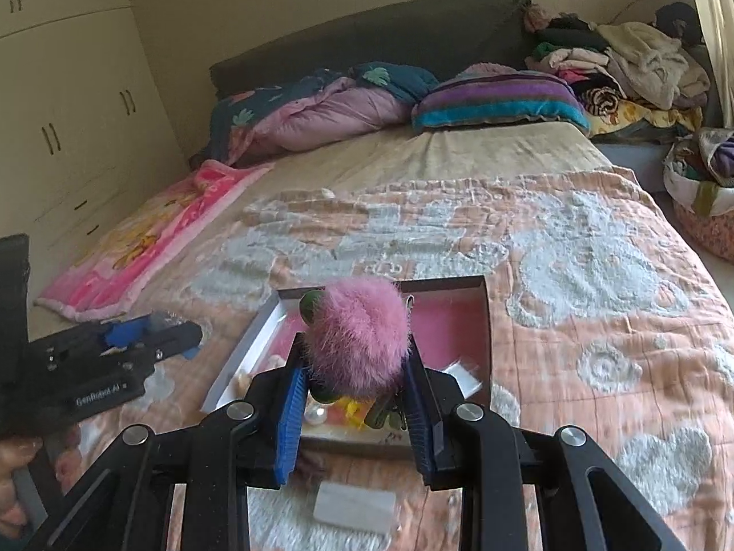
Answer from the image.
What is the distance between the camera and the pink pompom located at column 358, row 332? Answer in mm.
97 mm.
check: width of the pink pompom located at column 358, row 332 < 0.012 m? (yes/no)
No.
